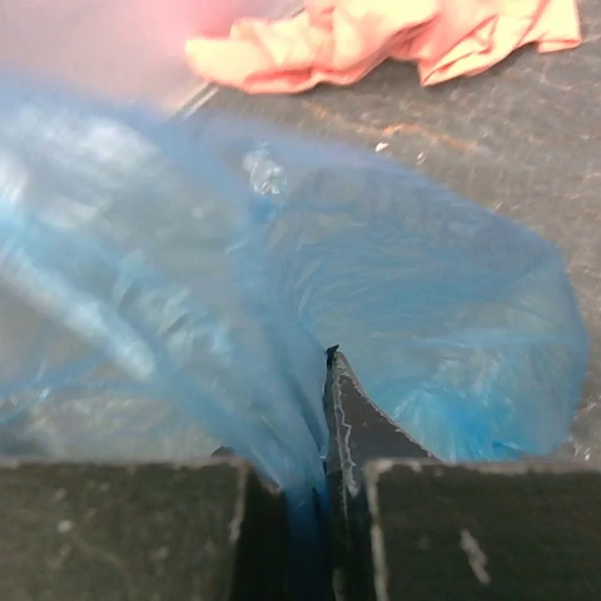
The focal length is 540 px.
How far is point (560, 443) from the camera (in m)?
0.38
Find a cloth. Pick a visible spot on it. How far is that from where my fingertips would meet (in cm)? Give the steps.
Where the fingertips would meet: pixel (323, 363), depth ≈ 15.0 cm
Cloth: pixel (322, 46), depth ≈ 50.7 cm
Forward = object depth − fingertip depth = 50.7 − 15.0 = 35.7 cm
Right of the fingertips ≈ -0.5 cm
Down from the fingertips ≈ -25.7 cm
Distance = √(forward² + right² + down²) = √(35.7² + (-0.5)² + (-25.7)²) = 44.0 cm
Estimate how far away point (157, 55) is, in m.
0.58
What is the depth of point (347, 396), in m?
0.11
